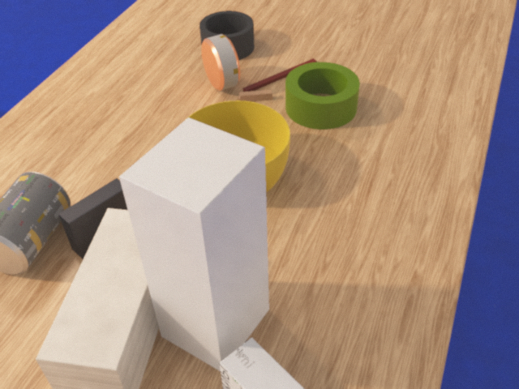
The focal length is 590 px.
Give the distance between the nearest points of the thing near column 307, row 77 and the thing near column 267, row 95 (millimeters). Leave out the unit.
23
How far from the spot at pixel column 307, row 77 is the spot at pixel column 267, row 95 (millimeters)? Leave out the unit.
70
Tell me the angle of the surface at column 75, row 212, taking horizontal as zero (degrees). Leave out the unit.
1
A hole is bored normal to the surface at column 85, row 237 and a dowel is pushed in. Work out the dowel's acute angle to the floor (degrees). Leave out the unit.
0
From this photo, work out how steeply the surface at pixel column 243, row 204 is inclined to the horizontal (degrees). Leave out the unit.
90
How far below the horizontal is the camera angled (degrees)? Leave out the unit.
44
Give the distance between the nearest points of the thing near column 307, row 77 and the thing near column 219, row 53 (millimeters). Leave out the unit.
78
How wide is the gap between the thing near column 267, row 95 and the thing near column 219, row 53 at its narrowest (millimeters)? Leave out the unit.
16
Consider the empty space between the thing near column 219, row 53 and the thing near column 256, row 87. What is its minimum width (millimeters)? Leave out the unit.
11
